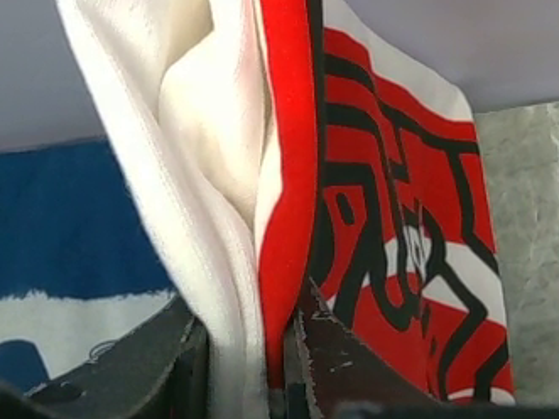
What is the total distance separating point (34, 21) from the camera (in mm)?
240

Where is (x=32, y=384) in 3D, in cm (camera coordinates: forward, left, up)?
(30.3, 11.3, -8.0)

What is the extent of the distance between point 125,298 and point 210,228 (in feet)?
0.68

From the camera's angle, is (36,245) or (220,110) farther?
(36,245)

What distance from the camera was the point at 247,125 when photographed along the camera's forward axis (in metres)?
0.12

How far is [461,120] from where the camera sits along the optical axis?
0.30 meters

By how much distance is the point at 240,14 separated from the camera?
12.1cm

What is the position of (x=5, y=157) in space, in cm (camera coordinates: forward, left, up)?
(34.0, 14.1, 2.7)

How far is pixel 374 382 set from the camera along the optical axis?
0.269 ft

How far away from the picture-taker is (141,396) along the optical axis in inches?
2.91

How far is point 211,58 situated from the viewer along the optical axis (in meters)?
0.12

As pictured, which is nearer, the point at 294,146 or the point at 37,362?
the point at 294,146

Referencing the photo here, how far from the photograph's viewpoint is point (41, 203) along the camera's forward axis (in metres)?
0.33

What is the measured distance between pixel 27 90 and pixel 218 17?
19.9 cm

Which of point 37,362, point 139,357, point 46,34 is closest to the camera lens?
point 139,357

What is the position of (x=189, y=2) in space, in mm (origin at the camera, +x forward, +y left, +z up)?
(128, 17, 40)

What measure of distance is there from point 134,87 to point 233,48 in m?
0.02

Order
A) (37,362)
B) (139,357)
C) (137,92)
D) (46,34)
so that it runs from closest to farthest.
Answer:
(139,357)
(137,92)
(46,34)
(37,362)

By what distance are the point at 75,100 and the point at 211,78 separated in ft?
0.67

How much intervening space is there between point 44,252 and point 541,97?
0.26 metres

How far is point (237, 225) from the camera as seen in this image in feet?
0.37

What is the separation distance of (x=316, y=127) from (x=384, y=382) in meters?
0.05
